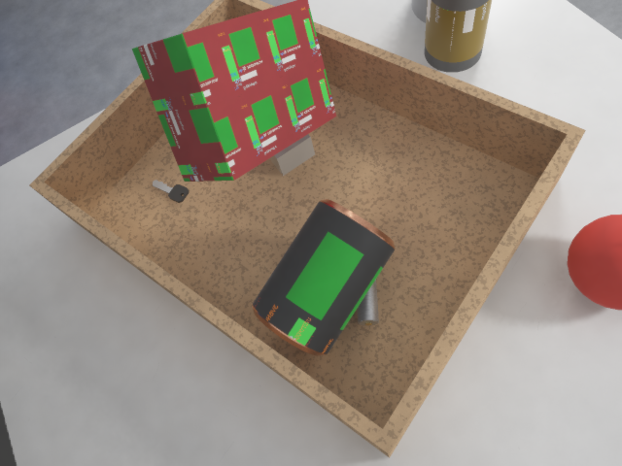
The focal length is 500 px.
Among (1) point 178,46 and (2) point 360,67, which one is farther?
(2) point 360,67

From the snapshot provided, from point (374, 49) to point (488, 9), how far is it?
0.121m

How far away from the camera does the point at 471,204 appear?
0.478 meters

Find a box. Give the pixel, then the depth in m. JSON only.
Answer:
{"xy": [238, 89], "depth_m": 0.388}

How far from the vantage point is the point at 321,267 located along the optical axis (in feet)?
1.244

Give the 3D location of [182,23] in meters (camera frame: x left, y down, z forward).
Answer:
(0.407, -0.661, 1.587)

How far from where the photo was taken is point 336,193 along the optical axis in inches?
19.91

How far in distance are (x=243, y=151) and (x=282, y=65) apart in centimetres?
9.0

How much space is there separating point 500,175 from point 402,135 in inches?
4.15

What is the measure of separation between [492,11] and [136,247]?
0.481 m

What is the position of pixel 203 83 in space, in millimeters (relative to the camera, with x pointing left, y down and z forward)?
(77, -108, 360)

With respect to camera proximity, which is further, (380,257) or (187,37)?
(380,257)

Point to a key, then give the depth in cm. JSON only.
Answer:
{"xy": [172, 191], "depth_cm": 53.4}

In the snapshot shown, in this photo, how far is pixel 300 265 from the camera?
0.385 meters

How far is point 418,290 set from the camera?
449mm

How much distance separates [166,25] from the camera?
159.5cm

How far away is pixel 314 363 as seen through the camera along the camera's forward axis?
435 mm

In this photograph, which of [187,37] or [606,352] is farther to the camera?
[606,352]

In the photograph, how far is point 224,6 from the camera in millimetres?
557

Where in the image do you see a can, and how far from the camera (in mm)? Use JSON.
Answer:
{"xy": [323, 278], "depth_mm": 378}
